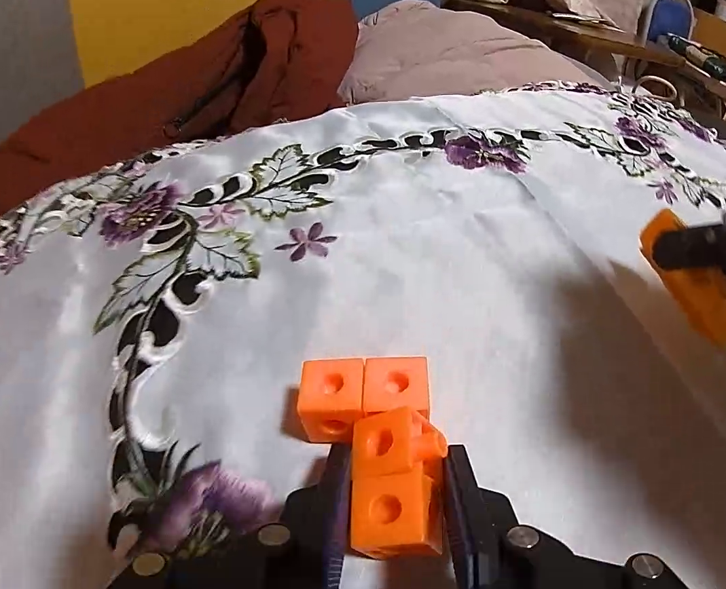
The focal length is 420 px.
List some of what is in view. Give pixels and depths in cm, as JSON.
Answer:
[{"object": "rust-red jacket", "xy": [161, 110], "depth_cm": 47.9}, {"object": "pink pillow", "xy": [447, 49], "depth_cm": 50.0}, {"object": "white embroidered cloth", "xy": [467, 280], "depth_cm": 18.6}]

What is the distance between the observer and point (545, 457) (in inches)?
4.90

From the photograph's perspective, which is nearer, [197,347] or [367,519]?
[367,519]

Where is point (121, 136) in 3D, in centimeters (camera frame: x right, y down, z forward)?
(-31.8, -21.6, 45.6)

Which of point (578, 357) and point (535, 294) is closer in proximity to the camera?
point (578, 357)

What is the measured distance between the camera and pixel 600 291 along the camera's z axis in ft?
0.59

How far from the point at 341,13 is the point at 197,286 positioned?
1.868ft

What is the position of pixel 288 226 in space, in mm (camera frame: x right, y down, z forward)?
(-39, -37, 218)

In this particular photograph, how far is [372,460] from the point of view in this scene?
0.10 metres

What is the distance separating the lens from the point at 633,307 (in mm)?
173

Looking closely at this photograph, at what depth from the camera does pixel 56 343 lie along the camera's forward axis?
0.17 metres

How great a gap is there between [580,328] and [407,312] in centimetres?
7.7

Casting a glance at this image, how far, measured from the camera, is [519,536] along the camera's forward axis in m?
0.07

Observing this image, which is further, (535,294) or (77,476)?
(535,294)

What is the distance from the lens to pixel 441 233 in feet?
0.69

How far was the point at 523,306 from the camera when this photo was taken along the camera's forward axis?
0.17m

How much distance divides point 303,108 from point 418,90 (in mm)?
145

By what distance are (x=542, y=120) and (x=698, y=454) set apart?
0.31m
